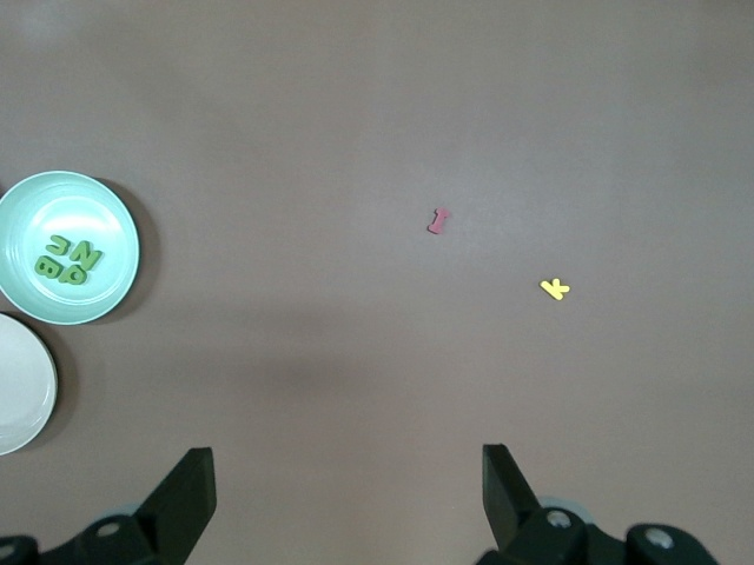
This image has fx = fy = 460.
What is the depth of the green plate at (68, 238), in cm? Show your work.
True size: about 19.8 cm
Edges: (69, 172), (69, 324)
Size in the image = 324 - 172 = 152 px
Depth = focal length * true size / size in the image = 460 * 19.8 / 152 = 59.9 cm
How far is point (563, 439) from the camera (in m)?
0.616
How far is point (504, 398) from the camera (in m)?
0.614
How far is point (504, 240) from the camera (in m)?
0.599
